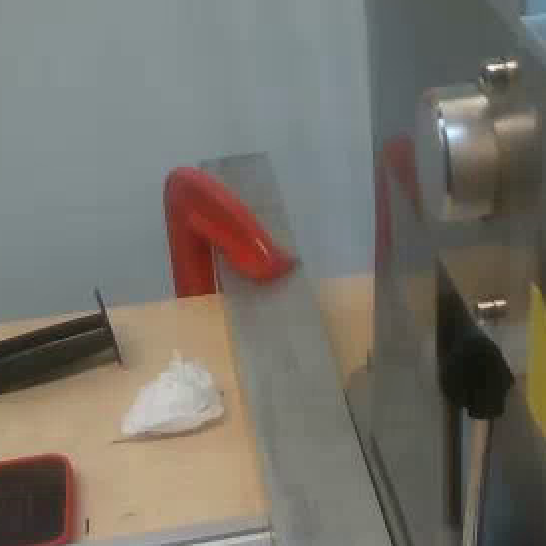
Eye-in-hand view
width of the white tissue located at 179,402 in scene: 4.7 centimeters
